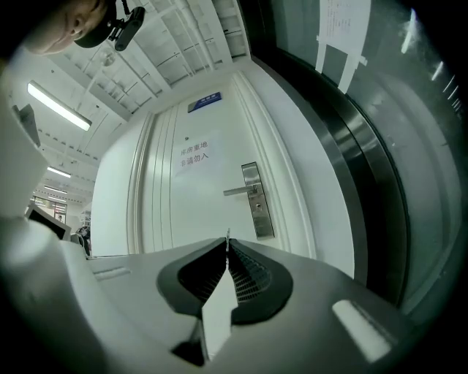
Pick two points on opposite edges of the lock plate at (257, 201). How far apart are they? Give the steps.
Physical size: about 32.7 cm
Edge pixels: (249, 164), (265, 237)
Size in the image = sqrt((265 - 249)^2 + (237 - 164)^2) = 75 px
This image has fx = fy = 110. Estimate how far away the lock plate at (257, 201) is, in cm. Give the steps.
Distance = focal length * physical size / size in the image = 110 * 32.7 / 75 = 48.0 cm
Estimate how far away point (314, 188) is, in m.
0.37
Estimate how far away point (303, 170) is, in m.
0.40
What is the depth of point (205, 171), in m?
0.57
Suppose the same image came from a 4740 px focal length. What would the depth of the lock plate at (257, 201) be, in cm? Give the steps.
Distance = focal length * physical size / size in the image = 4740 * 32.7 / 75 = 2066.6 cm
